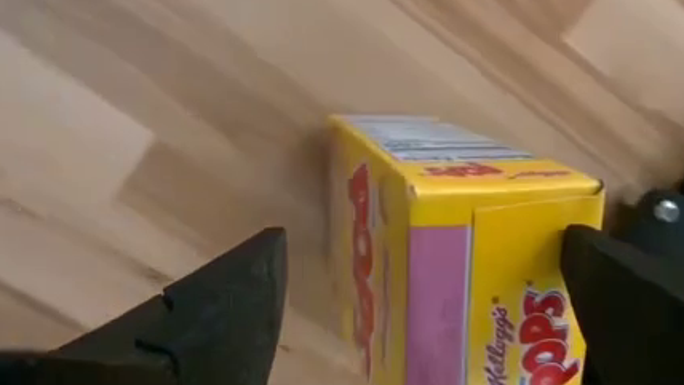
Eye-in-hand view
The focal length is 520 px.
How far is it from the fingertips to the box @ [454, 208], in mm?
11 millimetres
